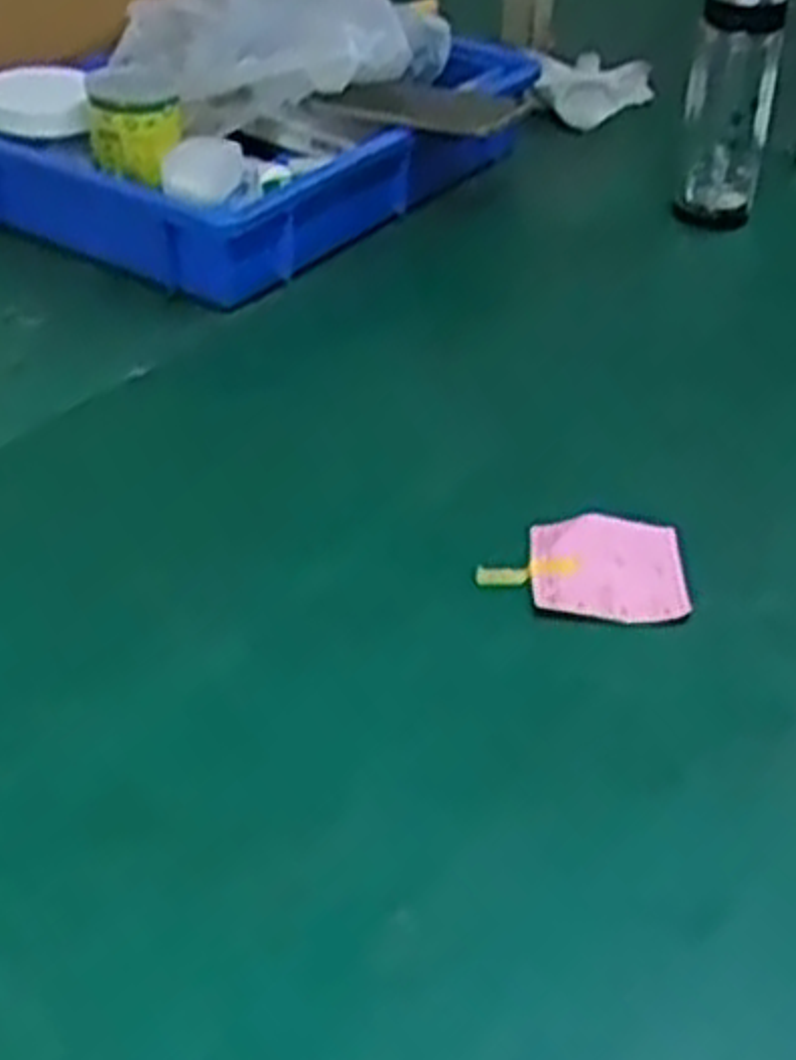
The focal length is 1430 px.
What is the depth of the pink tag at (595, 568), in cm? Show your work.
Edges: (475, 570), (692, 605)
Actual size ≈ 12.1 cm
Size in pixels = sqrt((692 - 475)^2 + (605 - 570)^2) = 220 px
Depth = focal length * actual size / size in pixels = 1430 * 12.1 / 220 = 78.7 cm
